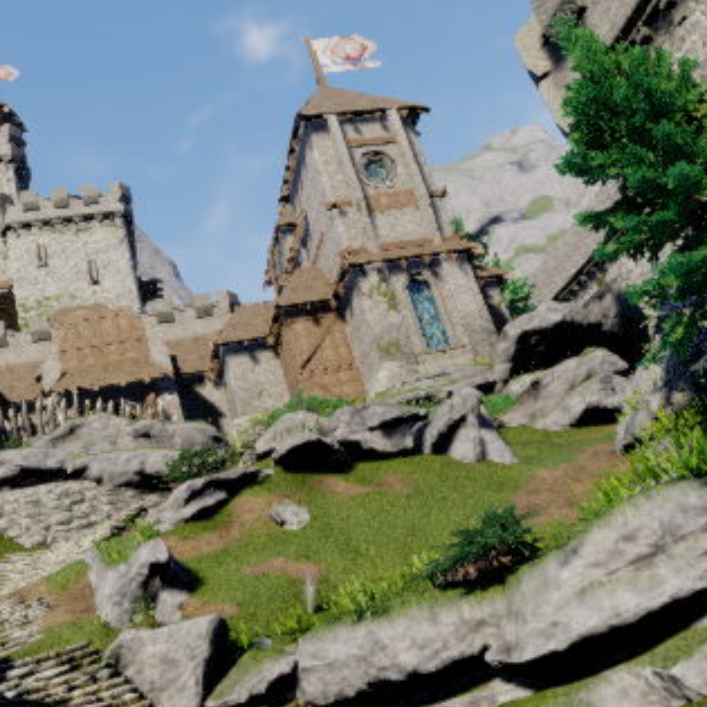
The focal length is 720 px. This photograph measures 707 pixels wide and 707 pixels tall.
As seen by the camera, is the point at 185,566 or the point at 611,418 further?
the point at 611,418

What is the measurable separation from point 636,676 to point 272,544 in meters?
10.3

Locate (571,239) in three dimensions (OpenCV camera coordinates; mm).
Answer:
(12955, -6591, 45250)

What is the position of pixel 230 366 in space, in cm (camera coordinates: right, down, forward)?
(-662, 89, 3768)

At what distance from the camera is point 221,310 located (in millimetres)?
55679

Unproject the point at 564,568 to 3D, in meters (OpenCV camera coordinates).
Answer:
(2.89, 3.03, 9.87)

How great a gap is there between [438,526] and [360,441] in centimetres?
481

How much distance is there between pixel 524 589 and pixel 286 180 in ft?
112

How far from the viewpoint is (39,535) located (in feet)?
76.9

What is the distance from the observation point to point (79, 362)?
36003 millimetres

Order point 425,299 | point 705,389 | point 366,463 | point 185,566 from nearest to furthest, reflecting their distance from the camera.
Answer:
point 185,566 < point 705,389 < point 366,463 < point 425,299

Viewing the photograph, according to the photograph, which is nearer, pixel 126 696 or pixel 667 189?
pixel 126 696

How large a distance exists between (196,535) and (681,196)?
13578 millimetres

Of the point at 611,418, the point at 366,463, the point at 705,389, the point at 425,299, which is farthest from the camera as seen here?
the point at 425,299

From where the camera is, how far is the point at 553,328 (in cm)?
2974

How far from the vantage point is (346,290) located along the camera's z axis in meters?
36.2

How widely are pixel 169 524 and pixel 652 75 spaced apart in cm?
1540

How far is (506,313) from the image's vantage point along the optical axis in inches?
1551

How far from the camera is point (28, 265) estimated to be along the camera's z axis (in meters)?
59.8

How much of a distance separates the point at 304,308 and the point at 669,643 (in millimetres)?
29059

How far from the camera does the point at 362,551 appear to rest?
56.2ft

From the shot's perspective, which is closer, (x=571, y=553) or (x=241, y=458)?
(x=571, y=553)

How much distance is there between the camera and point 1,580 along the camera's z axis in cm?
2020
